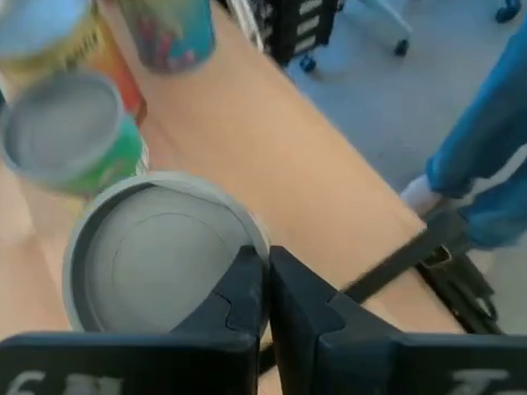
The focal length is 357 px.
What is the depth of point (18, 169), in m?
0.165
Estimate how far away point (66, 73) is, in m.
0.187
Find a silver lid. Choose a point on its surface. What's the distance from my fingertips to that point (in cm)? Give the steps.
Where the fingertips would meet: at (261, 263), depth ~ 11.0 cm
Silver lid: at (157, 255), depth ~ 11.7 cm
Ahead = object depth - fingertip depth = 11.7 - 11.0 = 0.7 cm
Right of the fingertips ~ -3.3 cm
Down from the fingertips ~ -0.1 cm
Distance = sqrt(ahead**2 + right**2 + down**2) = sqrt(0.7**2 + (-3.3)**2 + (-0.1)**2) = 3.4 cm
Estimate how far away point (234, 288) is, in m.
0.076
